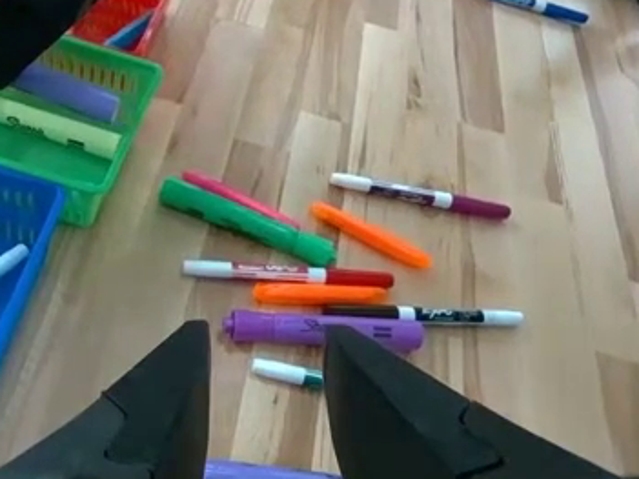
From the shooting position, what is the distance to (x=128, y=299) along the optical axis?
33.9 centimetres

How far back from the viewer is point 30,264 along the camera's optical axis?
0.272 m

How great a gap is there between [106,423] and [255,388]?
0.279 m

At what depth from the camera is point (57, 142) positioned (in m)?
0.384

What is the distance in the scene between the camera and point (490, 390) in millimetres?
383

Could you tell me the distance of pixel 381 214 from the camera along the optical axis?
0.441 m

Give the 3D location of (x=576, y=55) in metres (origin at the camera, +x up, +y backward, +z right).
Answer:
(0.185, -0.646, 0.255)

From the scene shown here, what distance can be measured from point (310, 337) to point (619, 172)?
1.142ft

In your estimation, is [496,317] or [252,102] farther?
[252,102]

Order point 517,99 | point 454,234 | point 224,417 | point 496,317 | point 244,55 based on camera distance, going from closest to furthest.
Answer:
point 224,417 < point 496,317 < point 454,234 < point 244,55 < point 517,99

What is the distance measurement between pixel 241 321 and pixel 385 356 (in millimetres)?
256

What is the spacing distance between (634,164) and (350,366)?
0.550m

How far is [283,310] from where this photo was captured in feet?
1.208

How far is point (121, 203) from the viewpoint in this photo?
14.83 inches

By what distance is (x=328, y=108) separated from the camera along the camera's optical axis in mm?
491

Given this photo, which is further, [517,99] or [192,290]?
[517,99]

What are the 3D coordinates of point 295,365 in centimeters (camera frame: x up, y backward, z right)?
(-7.4, -34.9, -1.5)

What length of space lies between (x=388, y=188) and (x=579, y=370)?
17.4 cm

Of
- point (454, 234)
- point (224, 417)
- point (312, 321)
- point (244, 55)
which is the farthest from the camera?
point (244, 55)

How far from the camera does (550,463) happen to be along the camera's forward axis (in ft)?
0.210

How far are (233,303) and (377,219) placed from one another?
0.132 m

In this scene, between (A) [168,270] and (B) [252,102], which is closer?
(A) [168,270]

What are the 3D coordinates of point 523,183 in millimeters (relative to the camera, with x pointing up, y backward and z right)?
(45, -507, 161)
